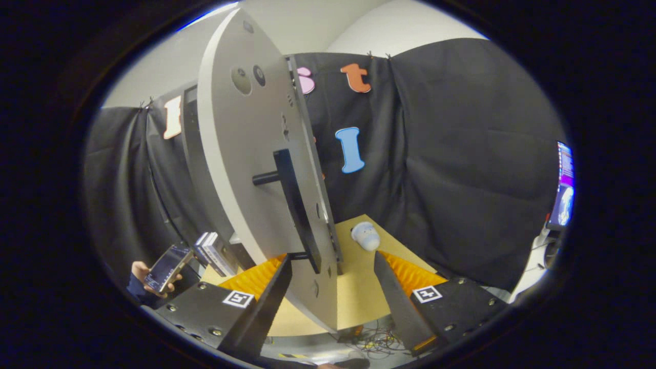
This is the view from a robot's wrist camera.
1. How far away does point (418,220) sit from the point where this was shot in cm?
~130.4 cm.
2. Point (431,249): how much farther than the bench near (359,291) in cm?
~67.8 cm.
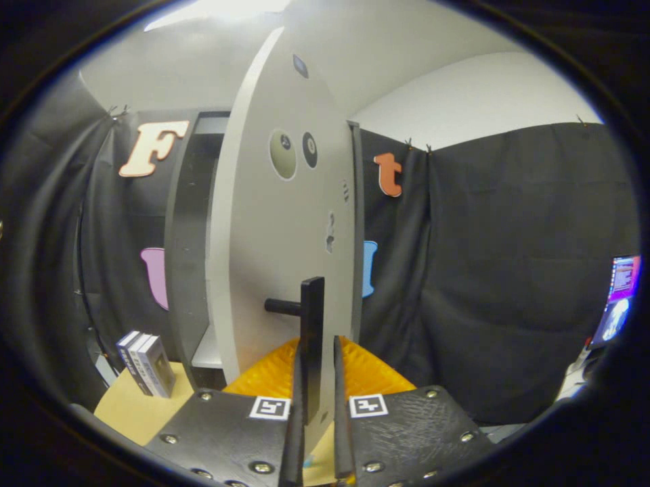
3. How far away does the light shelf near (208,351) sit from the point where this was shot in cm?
~39.5 cm.
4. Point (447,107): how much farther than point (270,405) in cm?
~118.8 cm.
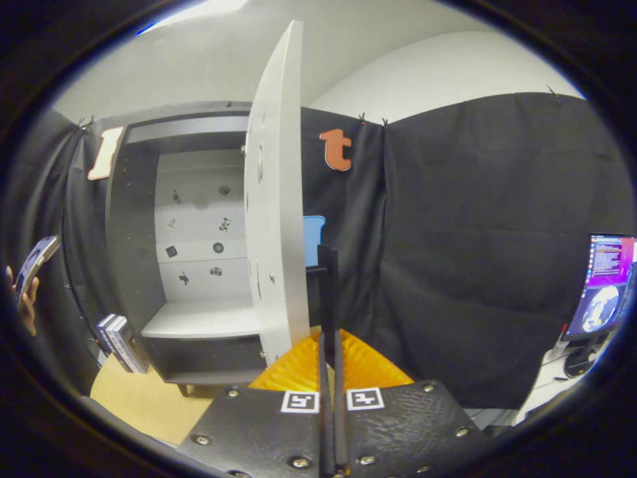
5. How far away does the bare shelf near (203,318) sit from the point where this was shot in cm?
~51.2 cm.
